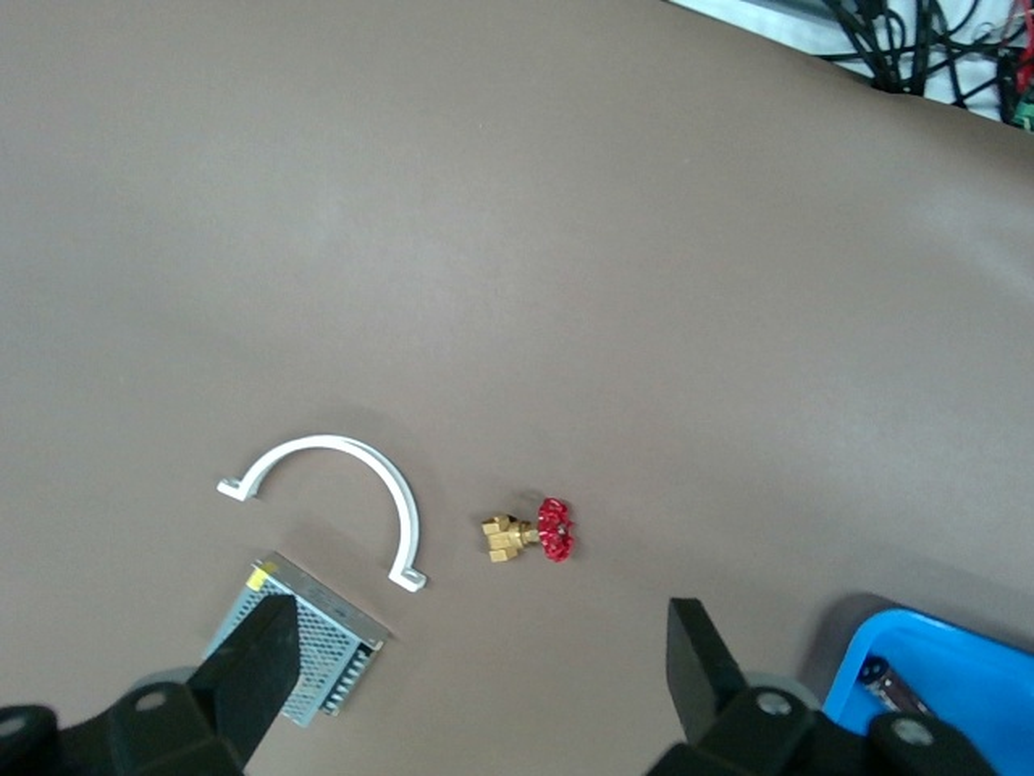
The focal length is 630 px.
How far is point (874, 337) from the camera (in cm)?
51.3
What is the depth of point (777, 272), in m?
0.518
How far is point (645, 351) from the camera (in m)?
0.531
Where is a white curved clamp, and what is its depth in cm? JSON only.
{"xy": [243, 489], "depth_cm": 54.6}
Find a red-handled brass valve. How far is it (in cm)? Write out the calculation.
Position in the image: (508, 534)
Edge pixels: (488, 552), (572, 523)
Span in the image = √((572 - 488)² + (552 - 523)²) = 89 px
Physical span ≈ 7.5 cm
Depth = focal length × physical span / span in the image = 630 × 7.5 / 89 = 53.1 cm
